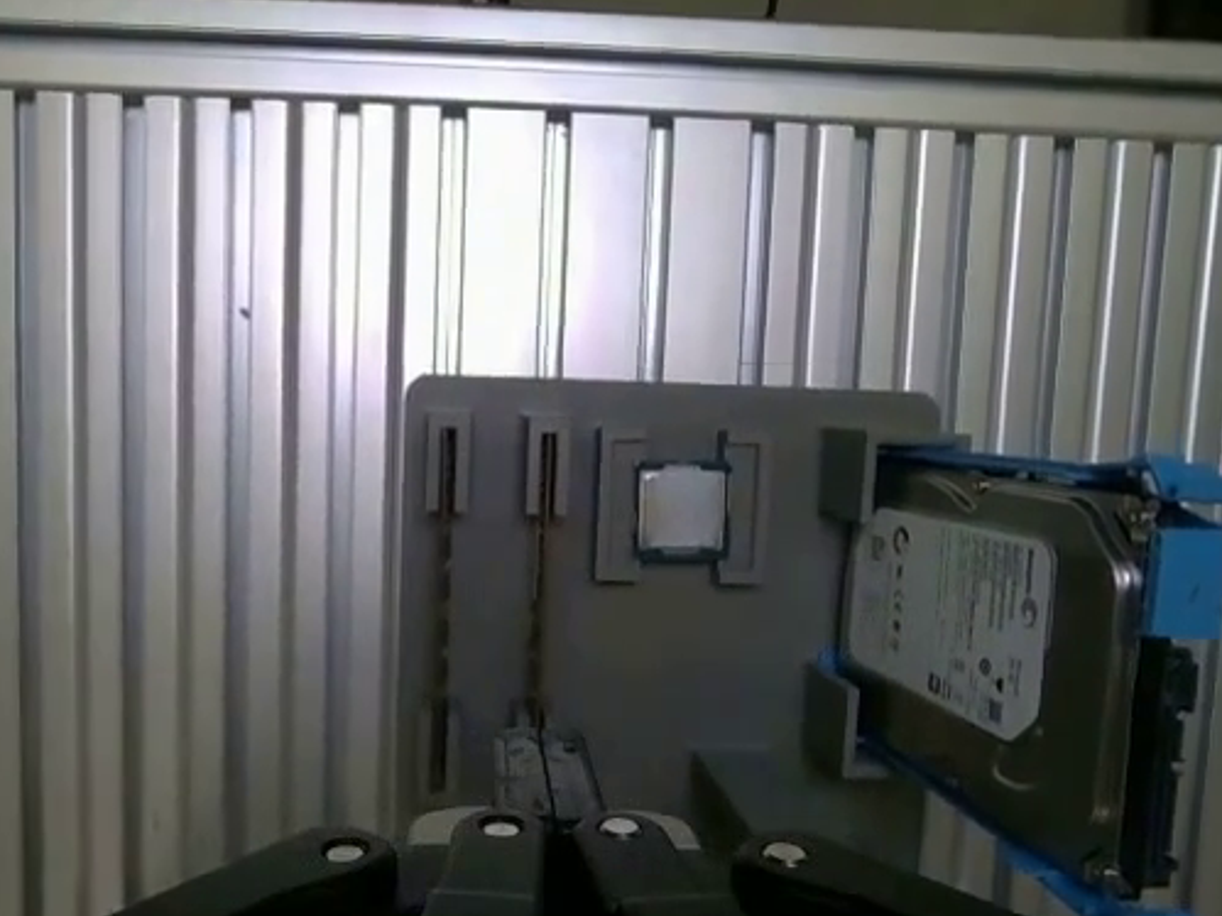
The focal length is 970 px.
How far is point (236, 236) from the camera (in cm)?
36.5
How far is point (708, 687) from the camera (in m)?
0.38
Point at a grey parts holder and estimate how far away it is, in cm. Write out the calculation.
Location: (669, 655)
Opposite edges: (400, 602), (836, 624)
Apparent span = sqrt((836 - 400)^2 + (624 - 602)^2) = 437 px
Physical span: about 17.0 cm
Depth = focal length * physical span / apparent span = 970 * 17.0 / 437 = 37.7 cm
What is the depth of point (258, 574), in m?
0.38
